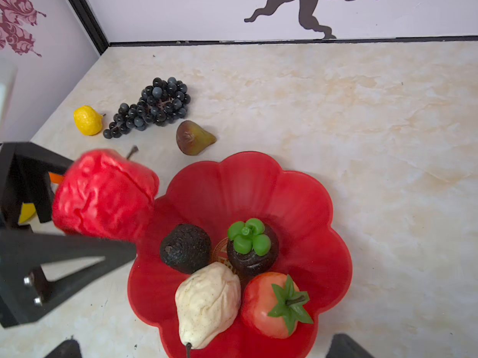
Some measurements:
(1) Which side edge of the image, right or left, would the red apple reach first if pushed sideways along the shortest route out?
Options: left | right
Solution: left
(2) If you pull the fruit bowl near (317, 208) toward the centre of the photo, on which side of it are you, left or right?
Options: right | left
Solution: left
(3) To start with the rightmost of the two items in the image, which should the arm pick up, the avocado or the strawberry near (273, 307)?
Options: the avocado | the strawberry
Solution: the strawberry
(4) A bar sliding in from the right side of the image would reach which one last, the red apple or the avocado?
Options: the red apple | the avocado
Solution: the red apple
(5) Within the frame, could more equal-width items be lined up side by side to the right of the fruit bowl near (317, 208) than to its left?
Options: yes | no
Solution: no
